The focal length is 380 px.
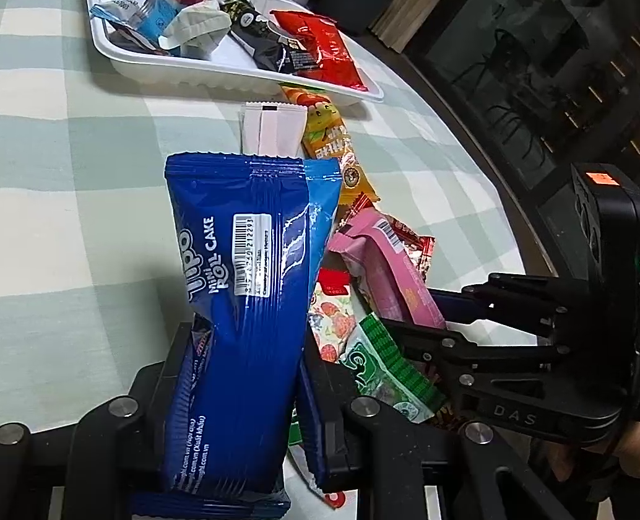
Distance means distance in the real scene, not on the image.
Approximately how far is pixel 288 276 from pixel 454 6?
10.356 feet

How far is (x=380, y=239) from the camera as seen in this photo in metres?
0.21

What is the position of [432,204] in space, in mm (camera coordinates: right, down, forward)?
(109, -51, 353)

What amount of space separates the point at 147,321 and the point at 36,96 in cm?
15.9

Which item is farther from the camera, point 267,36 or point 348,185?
point 267,36

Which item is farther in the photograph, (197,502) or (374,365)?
(374,365)

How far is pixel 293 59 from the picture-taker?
30.7 centimetres

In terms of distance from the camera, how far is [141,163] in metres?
0.19

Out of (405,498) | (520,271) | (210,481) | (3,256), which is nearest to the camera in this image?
(405,498)

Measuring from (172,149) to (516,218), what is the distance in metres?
2.34

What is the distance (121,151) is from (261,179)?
128mm

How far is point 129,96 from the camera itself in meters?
0.21

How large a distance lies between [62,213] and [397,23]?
290.2 cm

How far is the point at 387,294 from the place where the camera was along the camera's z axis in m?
0.21

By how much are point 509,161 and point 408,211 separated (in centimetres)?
252.4

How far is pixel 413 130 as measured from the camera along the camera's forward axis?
43.7 cm

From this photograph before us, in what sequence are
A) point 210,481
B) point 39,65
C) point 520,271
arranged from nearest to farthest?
point 210,481
point 39,65
point 520,271

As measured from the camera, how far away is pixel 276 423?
97 millimetres

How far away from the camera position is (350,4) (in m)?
2.07

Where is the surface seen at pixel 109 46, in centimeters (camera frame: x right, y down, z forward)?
(-12.8, -13.7, 18.9)

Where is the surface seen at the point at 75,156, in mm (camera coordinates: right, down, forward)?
(-127, -55, 167)

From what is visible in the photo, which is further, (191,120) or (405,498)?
(191,120)

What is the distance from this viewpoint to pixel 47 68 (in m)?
0.18
